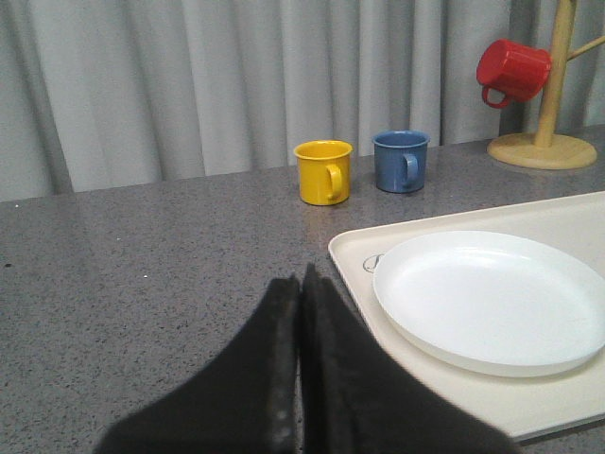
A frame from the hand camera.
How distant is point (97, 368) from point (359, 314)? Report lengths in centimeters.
Close to 22 centimeters.

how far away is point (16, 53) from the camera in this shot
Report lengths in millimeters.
I'd estimate 664 millimeters.

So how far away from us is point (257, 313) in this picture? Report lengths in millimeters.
99 millimeters, roughly.

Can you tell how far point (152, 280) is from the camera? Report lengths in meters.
Depth: 0.48 meters.

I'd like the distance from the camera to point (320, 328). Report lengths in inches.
Its depth is about 4 inches.

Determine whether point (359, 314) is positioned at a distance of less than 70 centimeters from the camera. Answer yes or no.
Yes.

